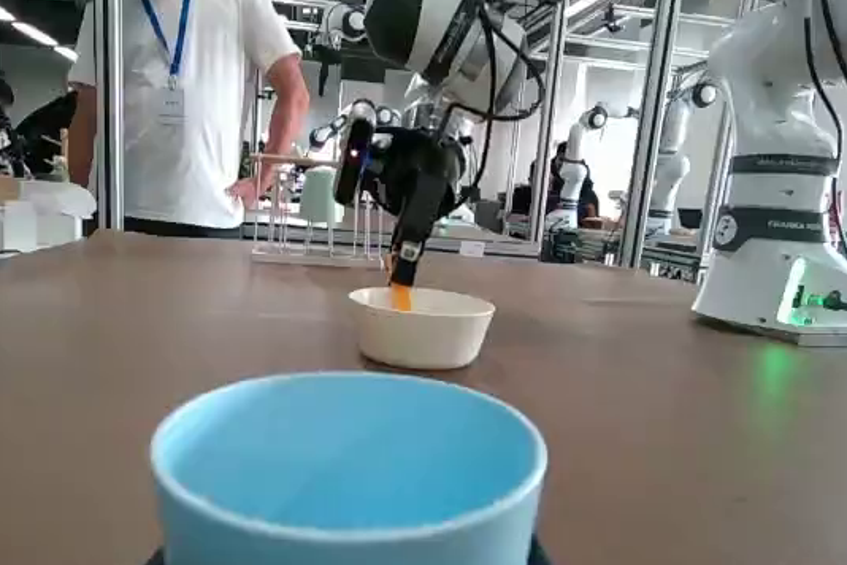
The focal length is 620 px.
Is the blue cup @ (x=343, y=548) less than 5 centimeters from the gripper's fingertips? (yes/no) No
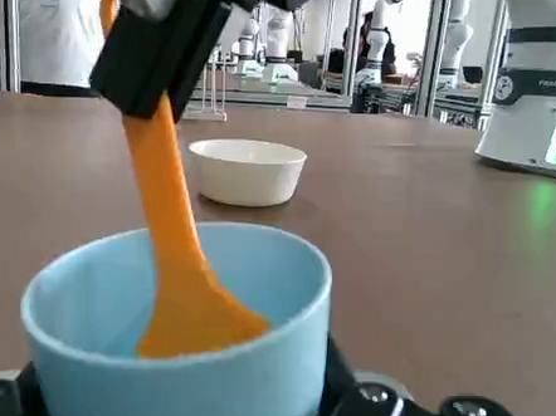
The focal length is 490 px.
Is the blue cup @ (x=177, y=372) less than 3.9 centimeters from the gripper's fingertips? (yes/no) No
